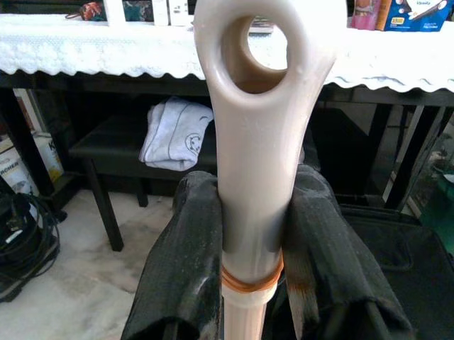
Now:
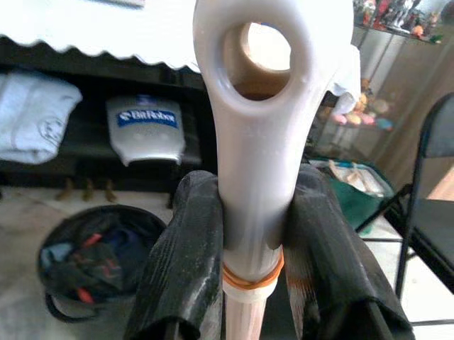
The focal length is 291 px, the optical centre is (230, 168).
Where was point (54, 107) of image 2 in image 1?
[196, 125]
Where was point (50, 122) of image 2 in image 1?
[193, 138]
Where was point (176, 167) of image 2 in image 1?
hidden
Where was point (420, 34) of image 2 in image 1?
out of view
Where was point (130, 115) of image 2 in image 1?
hidden
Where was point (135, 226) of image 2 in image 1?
hidden
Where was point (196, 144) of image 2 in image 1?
[315, 154]
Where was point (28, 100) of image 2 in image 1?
[178, 121]
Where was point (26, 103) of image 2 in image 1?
[176, 123]
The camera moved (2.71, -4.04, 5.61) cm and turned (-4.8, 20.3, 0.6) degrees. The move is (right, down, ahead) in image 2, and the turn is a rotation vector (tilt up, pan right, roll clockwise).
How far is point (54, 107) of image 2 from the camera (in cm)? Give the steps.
Match in image 1: (196, 125)
Lens distortion: small
Without the rotation = (196, 125) rotated by (4.8, -20.3, -0.6) degrees = (80, 94)
Disparity in x = 80 - 54 = 26 px
Pixels from centre = 80 - 230 = -150 px
Depth = (focal length × move right - pixels from centre × move ahead) / disparity = (291 × 2.71 - (-150) × 5.61) / 26 = (788.61 - (-841.5)) / 26 = 1630.11 / 26 = 62.7 cm
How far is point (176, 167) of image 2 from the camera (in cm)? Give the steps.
Match in image 1: hidden, so can't triangulate
Depth ≈ 68.5 cm
